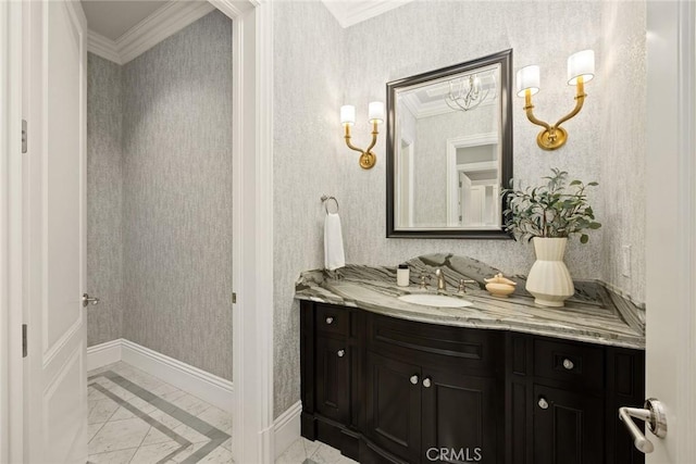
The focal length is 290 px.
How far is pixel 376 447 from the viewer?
1501 mm

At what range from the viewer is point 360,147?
2.22m

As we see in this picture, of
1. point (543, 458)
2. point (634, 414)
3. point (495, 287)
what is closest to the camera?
point (634, 414)

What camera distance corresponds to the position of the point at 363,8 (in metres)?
2.15

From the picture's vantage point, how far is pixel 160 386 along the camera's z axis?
2.40 meters

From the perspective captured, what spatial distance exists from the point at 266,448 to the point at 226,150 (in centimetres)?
187

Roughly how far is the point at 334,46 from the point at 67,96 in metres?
1.64

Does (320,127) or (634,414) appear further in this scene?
(320,127)

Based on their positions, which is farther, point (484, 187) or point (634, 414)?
point (484, 187)

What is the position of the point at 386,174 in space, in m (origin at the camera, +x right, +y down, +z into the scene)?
(0.28, -0.42, 2.12)

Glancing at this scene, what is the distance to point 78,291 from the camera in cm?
135

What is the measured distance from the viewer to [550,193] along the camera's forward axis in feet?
4.90

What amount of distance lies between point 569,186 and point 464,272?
73 cm

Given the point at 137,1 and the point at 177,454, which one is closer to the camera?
the point at 177,454

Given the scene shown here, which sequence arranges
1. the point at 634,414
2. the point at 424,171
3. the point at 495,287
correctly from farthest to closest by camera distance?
the point at 424,171, the point at 495,287, the point at 634,414

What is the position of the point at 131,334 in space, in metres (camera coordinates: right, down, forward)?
(-2.05, 0.97, 2.75)

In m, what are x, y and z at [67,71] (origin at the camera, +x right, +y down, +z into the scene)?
(-1.20, -0.69, 1.24)

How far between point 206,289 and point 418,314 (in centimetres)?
166

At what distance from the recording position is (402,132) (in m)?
2.07

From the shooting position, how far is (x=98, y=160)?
2.70m

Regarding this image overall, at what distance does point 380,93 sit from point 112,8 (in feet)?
7.35

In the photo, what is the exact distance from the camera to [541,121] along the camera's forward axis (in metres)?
1.61

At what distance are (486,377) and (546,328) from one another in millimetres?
324
